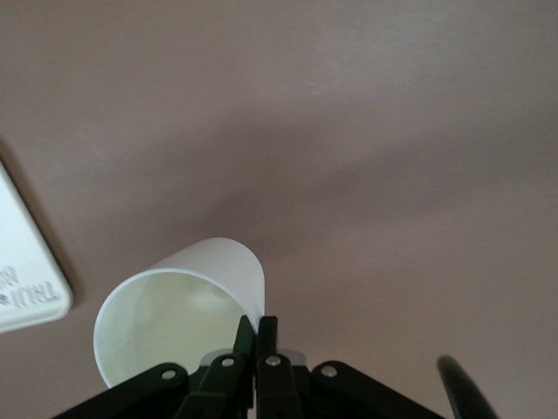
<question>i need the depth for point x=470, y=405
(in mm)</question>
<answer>145 mm.</answer>
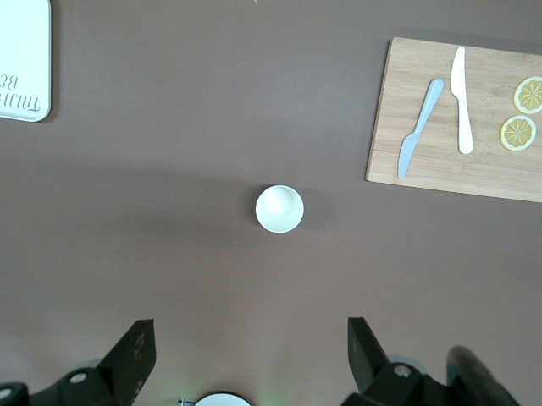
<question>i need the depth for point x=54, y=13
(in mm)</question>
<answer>543 mm.</answer>
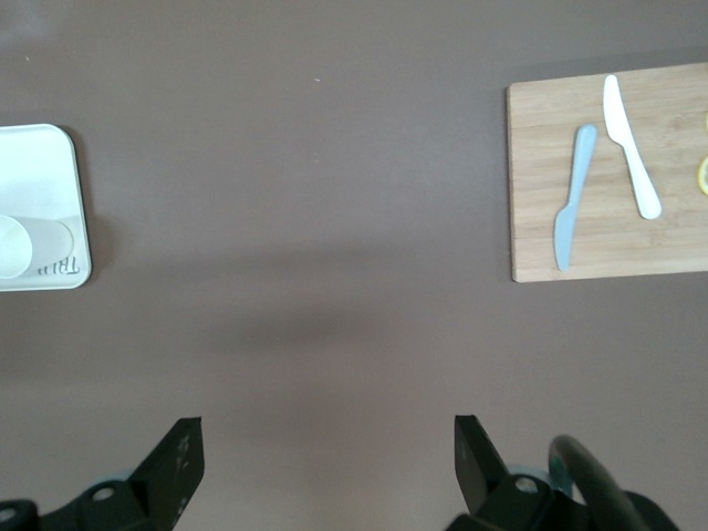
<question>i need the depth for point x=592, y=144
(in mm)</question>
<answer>504 mm.</answer>
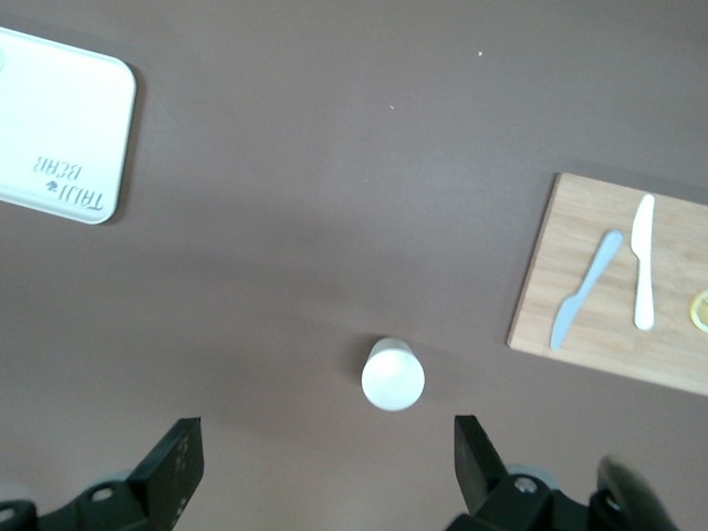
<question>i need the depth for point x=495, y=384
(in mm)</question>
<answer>599 mm.</answer>
